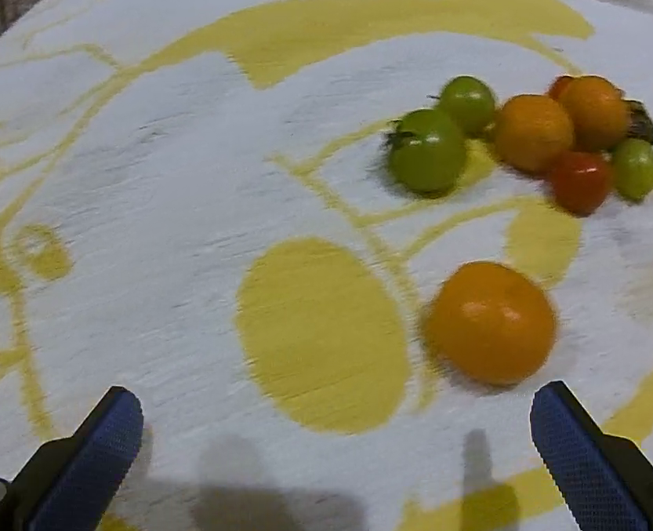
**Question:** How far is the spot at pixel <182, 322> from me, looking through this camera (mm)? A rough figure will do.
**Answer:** 159mm

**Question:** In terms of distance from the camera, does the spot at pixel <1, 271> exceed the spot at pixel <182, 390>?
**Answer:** yes

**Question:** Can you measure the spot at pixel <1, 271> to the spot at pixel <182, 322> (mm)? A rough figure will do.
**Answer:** 87mm

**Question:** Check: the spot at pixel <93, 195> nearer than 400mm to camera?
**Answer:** yes

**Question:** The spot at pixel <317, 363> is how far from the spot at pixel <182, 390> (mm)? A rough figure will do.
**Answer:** 44mm

